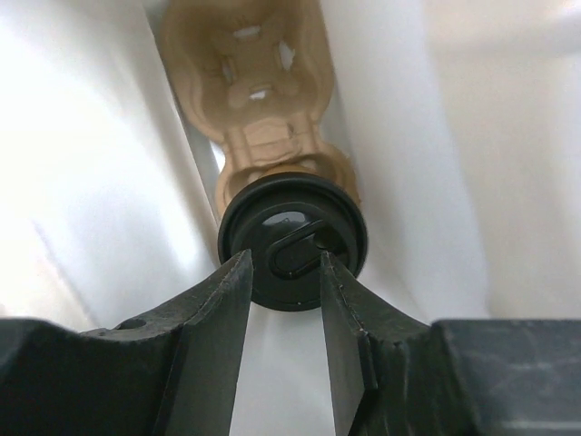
Determine how far the end effector tips are from the black lid at column 291, row 217. Answer in centimeters. A rough figure will do.
Answer:
Approximately 6 cm
